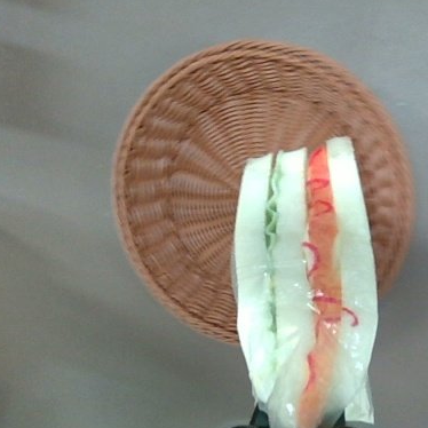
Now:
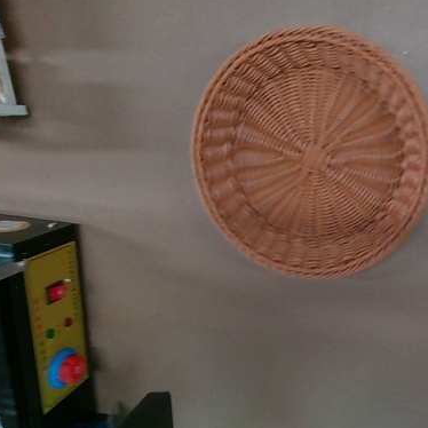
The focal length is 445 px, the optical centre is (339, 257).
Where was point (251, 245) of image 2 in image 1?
[166, 288]
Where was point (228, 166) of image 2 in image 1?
[161, 185]
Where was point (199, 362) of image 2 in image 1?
[81, 404]
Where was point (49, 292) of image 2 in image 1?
out of view
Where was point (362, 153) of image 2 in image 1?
hidden
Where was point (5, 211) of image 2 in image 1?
out of view
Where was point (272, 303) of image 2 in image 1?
[183, 356]
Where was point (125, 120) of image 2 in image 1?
[48, 100]
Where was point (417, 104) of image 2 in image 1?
[400, 170]
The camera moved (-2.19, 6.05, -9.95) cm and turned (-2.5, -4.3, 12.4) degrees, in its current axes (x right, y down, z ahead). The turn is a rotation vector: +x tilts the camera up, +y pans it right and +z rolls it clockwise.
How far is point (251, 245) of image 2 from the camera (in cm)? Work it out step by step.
Same point in image 1: (166, 288)
Lens distortion: small
With the camera's turn undone = (166, 288) rotated by (2.5, 4.3, -12.4) degrees = (212, 300)
Parallax in y = 300 - 245 = 55 px
Pixels from centre = 300 - 257 = 43 px
Depth = (focal length * move down - pixels from centre * move ahead) / parallax = (445 * 6.05 - 43 * (-9.95)) / 55 = (2692.25 - (-427.85)) / 55 = 3120.1 / 55 = 56.7 cm
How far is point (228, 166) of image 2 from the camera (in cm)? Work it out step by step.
Same point in image 1: (161, 185)
Lens distortion: small
With the camera's turn undone = (161, 185) rotated by (2.5, 4.3, -12.4) degrees = (185, 203)
Parallax in x = 185 - 228 = -43 px
Pixels from centre = 185 - 339 = -154 px
Depth = (focal length * move right - pixels from centre * move ahead) / parallax = (445 * (-2.19) - (-154) * (-9.95)) / (-43) = (-974.55 - 1532.3) / (-43) = -2506.85 / (-43) = 58.3 cm
